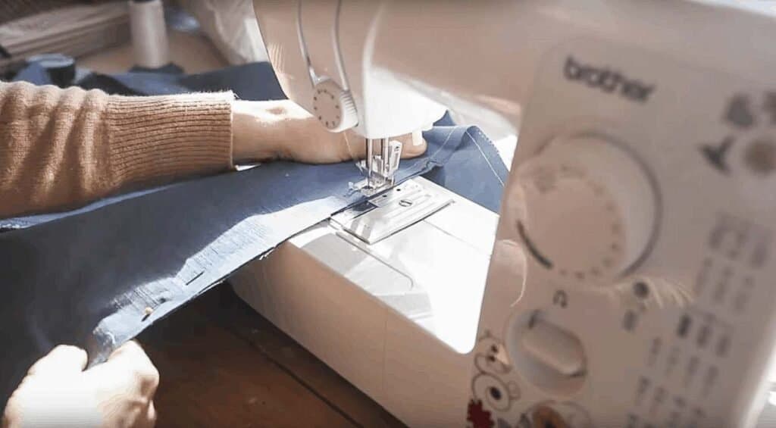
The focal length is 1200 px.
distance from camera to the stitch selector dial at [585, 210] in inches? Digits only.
17.1
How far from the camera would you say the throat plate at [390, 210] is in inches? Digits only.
23.8
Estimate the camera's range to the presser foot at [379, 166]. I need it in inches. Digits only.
23.9
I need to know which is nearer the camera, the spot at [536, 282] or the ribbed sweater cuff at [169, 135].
spot at [536, 282]
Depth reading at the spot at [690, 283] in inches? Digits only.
17.2
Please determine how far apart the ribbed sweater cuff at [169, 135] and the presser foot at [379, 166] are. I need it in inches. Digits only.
4.5
